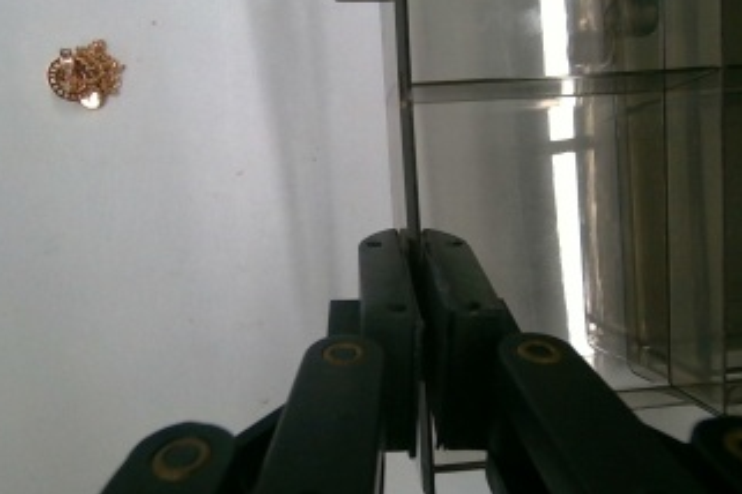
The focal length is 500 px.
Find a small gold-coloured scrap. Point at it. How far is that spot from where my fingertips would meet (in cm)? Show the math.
Where the fingertips would meet: at (406, 264), depth ≈ 11.2 cm
Small gold-coloured scrap: at (84, 70), depth ≈ 14.6 cm
Ahead = object depth − fingertip depth = 14.6 − 11.2 = 3.4 cm
Right of the fingertips ≈ -9.1 cm
Down from the fingertips ≈ -5.5 cm
Distance = √(ahead² + right² + down²) = √(3.4² + (-9.1)² + (-5.5)²) = 11.2 cm
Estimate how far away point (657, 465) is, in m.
0.05
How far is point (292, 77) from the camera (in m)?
0.15
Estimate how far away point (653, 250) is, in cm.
15.9
